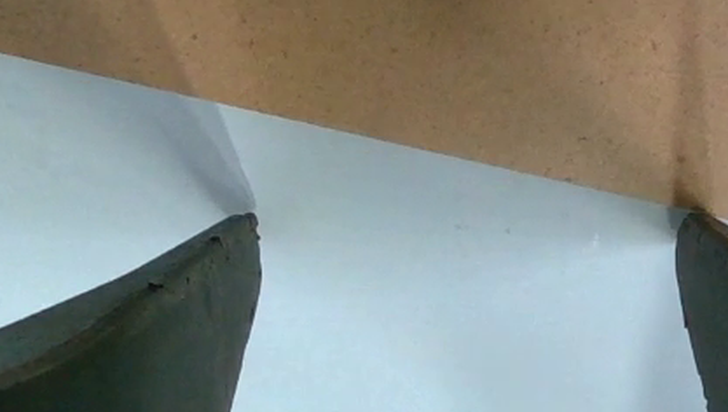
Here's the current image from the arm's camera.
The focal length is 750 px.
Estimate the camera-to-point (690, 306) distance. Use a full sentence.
The camera is separated from point (690, 306) by 137 mm.
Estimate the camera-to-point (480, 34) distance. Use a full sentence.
The camera is separated from point (480, 34) by 118 mm.
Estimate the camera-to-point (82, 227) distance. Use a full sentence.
The camera is separated from point (82, 227) by 165 mm.
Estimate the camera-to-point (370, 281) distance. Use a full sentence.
The camera is separated from point (370, 281) by 166 mm.
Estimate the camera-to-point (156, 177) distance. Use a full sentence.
The camera is separated from point (156, 177) by 151 mm.
